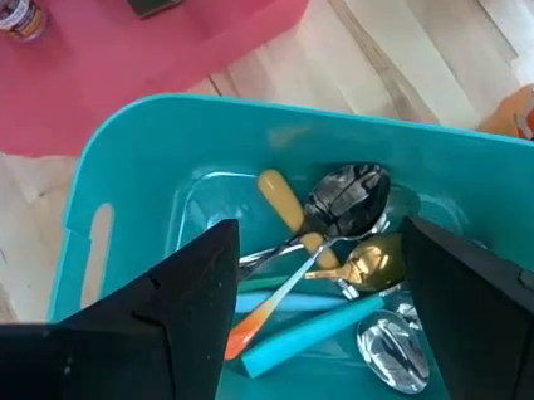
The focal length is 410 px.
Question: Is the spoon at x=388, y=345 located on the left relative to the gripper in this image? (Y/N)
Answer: N

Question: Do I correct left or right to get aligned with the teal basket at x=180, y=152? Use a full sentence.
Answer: With the gripper as reference, the teal basket at x=180, y=152 sits to the left.

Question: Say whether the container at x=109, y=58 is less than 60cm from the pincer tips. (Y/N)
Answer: Y

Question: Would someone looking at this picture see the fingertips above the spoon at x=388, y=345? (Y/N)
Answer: Y.

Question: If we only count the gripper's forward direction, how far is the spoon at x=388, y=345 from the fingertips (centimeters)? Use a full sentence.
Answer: Only counting the approach direction, the spoon at x=388, y=345 is forward of the fingertip plane by 13.6cm.

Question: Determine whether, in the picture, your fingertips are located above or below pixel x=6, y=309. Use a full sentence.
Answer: The fingertips appear above pixel x=6, y=309 in the picture.

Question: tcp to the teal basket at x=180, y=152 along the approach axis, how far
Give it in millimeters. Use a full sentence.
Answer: Moving straight along its axis, the tool tip reaches the level of the teal basket at x=180, y=152 after 171mm.

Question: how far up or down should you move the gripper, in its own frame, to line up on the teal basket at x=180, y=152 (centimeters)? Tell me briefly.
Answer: It's 3.1cm down.

